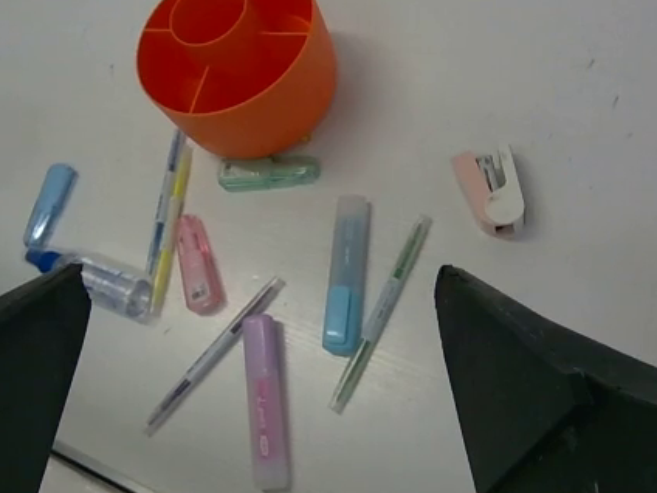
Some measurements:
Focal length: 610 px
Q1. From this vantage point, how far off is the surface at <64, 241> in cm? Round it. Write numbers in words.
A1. fifty-four centimetres

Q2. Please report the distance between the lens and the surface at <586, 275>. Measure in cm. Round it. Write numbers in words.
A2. forty-one centimetres

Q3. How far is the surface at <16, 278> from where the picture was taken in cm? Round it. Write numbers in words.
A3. fifty-four centimetres

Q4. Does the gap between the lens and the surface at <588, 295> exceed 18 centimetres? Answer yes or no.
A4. yes

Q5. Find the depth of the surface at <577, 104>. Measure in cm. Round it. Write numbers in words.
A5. forty-five centimetres

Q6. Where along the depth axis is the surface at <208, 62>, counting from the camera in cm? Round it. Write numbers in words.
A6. forty-three centimetres

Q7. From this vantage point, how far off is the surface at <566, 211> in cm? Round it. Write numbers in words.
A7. forty-three centimetres

